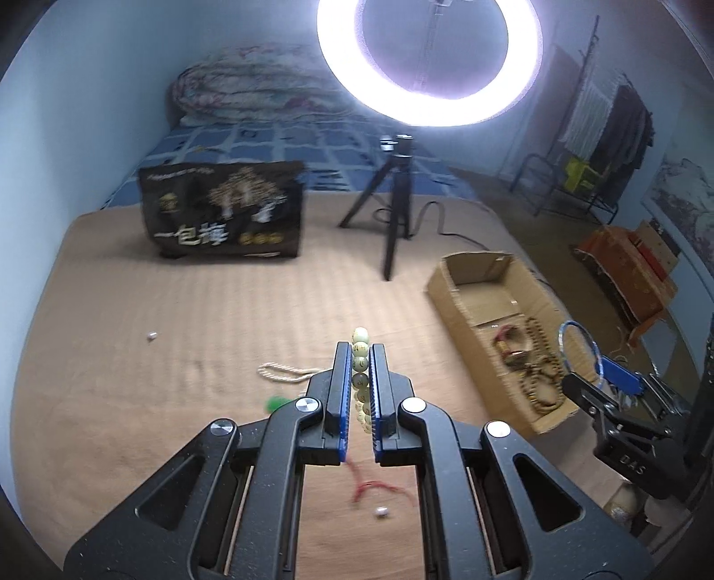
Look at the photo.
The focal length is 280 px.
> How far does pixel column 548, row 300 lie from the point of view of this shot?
approx. 34.8 cm
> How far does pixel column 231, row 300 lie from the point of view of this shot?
approx. 32.1 cm
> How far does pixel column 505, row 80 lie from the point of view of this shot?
approx. 23.1 cm
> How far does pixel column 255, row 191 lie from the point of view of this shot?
approx. 31.4 cm
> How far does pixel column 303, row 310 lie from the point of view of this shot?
approx. 33.4 cm
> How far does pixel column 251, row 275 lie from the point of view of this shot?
approx. 35.4 cm
